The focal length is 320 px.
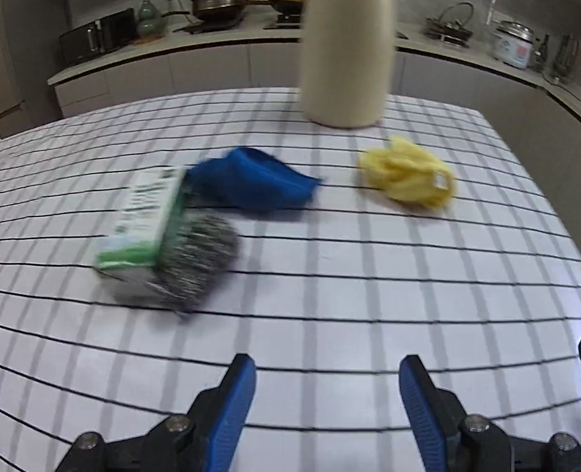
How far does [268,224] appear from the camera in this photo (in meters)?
0.282

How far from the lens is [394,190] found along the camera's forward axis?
0.291 meters

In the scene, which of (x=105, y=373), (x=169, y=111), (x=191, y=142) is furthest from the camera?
(x=169, y=111)

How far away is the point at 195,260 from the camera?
0.208 meters

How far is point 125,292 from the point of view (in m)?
0.223

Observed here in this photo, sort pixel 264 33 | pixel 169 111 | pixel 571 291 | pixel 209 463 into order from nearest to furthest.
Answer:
pixel 209 463, pixel 571 291, pixel 169 111, pixel 264 33

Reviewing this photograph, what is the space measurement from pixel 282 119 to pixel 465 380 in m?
0.393

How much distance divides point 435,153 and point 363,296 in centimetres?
25.6

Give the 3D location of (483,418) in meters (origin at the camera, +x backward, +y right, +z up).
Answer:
(-0.065, 0.053, -0.049)

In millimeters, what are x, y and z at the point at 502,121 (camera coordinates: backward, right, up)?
(-1492, 1202, 726)

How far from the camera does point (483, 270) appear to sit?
0.790 feet

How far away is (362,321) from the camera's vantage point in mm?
213

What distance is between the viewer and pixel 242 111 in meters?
0.463

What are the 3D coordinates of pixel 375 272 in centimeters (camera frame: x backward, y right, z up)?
(-24.2, 6.6, -2.8)

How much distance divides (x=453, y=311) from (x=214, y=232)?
7.26 inches

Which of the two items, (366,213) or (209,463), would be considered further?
(366,213)

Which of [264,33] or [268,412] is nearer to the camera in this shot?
[268,412]

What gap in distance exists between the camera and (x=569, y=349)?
7.03 inches

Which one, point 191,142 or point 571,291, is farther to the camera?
point 191,142

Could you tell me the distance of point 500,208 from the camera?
0.993 feet

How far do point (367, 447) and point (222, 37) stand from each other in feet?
5.571

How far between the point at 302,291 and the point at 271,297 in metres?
0.023

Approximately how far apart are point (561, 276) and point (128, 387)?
0.393 meters
